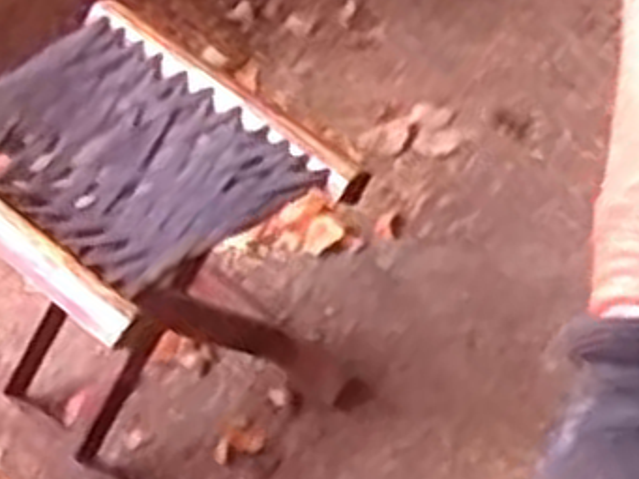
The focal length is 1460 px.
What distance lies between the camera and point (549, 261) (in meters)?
1.431

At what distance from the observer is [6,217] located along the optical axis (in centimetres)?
104.4

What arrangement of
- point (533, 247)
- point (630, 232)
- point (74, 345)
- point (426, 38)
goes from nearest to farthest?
point (630, 232), point (74, 345), point (533, 247), point (426, 38)

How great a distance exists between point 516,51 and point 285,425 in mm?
627

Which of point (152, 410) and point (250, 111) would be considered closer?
point (250, 111)

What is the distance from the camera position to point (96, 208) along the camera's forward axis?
1101 mm

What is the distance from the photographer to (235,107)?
1176mm

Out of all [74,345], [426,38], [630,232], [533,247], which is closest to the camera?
[630,232]

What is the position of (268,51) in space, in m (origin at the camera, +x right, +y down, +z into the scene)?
(-0.059, -0.218, 1.685)

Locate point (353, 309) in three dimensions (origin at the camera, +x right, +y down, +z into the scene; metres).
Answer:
(0.032, 0.067, 1.394)

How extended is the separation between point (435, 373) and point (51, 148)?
423mm

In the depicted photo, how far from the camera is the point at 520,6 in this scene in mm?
1781

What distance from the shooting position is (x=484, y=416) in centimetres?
132.7

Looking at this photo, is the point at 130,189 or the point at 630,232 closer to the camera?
the point at 630,232

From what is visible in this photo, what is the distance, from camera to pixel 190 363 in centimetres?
132.7

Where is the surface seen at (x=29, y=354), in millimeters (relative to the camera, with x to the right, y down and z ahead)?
(-248, 98, 1249)

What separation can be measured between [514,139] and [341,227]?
0.252 m

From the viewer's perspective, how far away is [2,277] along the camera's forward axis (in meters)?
1.376

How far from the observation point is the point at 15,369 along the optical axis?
124.8cm

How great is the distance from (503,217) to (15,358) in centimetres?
52.6

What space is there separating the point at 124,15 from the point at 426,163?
43.1cm

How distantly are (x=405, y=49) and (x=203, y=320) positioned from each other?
0.603 m

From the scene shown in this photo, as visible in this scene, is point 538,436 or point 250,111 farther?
point 538,436
